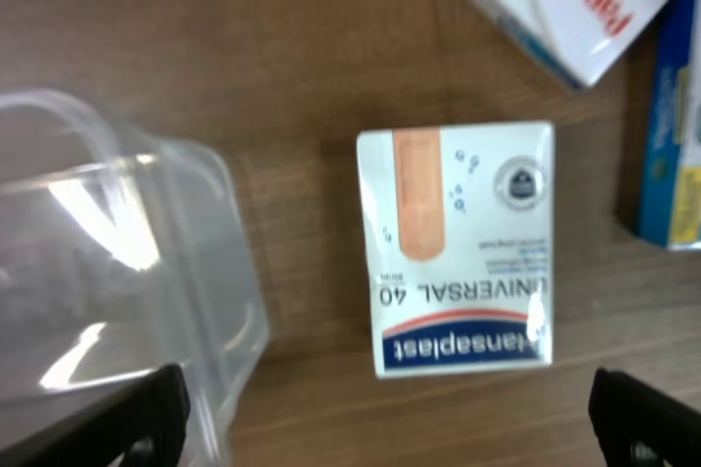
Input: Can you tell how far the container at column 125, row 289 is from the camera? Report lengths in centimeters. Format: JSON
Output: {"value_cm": 21.4}
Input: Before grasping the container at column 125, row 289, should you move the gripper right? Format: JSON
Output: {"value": false}
